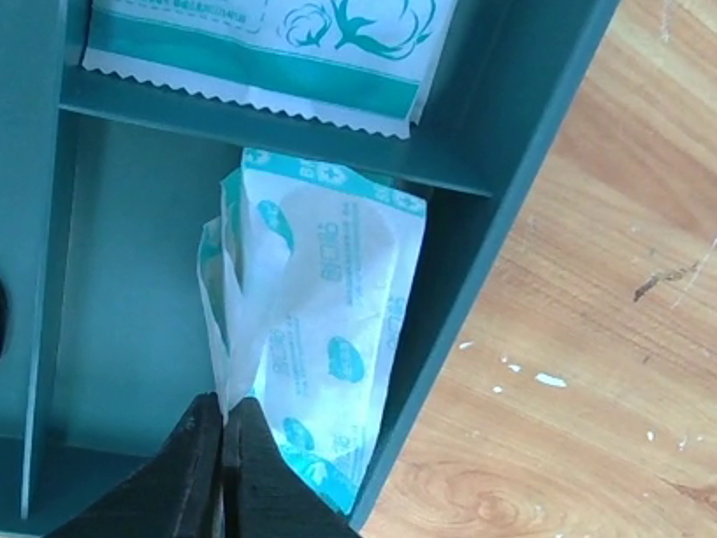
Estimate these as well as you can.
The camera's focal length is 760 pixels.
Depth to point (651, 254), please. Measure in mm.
About 179 mm
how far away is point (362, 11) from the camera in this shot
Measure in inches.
About 5.1 in
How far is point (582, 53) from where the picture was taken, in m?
About 0.114 m
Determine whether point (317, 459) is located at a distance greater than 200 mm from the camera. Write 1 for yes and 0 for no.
0
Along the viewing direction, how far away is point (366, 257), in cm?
About 13.0 cm
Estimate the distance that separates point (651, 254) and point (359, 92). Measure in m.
About 0.081 m
